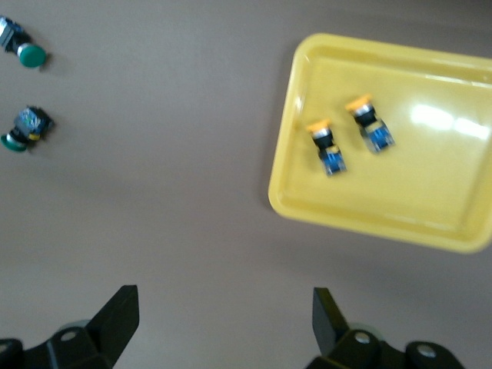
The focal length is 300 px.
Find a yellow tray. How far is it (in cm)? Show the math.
Pixel: (423, 191)
Endpoints: (376, 234), (407, 46)
Size in the image = sqrt((407 - 376)**2 + (234 - 46)**2) = 191 px
Actual size ~ 27.0 cm
Depth = focal length * actual size / size in the image = 300 * 27.0 / 191 = 42.4 cm
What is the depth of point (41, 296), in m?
0.578
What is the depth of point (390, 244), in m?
0.475
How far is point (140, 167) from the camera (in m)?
0.502
